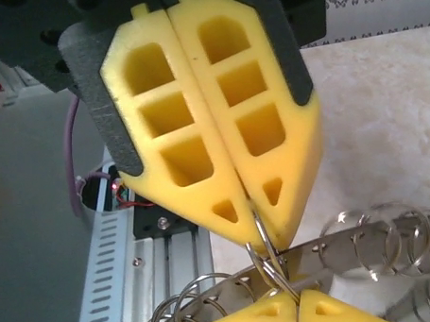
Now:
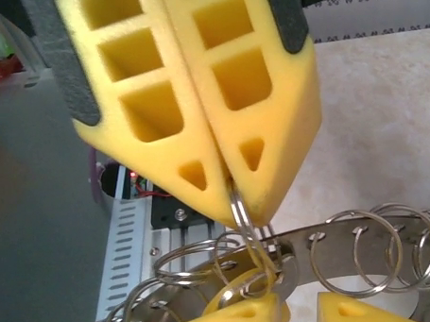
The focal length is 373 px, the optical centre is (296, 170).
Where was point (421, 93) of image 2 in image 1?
[400, 93]
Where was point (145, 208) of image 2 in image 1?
[127, 219]
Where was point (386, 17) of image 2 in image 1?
[363, 22]
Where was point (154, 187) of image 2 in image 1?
[138, 198]
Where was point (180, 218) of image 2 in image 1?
[164, 227]
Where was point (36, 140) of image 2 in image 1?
[15, 157]
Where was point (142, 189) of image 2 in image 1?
[123, 200]
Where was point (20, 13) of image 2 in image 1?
moved
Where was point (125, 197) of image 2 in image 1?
[106, 209]
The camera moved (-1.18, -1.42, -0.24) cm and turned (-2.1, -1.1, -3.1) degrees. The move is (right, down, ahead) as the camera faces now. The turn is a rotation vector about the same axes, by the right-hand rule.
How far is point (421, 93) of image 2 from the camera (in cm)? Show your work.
In image 1: (400, 93)
Lens distortion: small
Without the rotation = (400, 93) rotated by (2.1, 1.1, 3.1) degrees = (413, 84)
Shift in y = 84 - 93 = -9 px, too small to triangulate
Depth by eye: about 56.7 cm
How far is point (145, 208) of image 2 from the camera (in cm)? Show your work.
In image 1: (127, 219)
Lens distortion: small
Without the rotation = (127, 219) rotated by (2.1, 1.1, 3.1) degrees = (134, 196)
Shift in y = 196 - 208 = -12 px
Pixels from centre = 196 - 170 = 26 px
Depth = (focal length * move down - pixels from centre * move ahead) / shift = (373 * (-1.42) - 26 * (-0.24)) / (-12) = (-529.66 - (-6.24)) / (-12) = -523.42 / (-12) = 43.6 cm
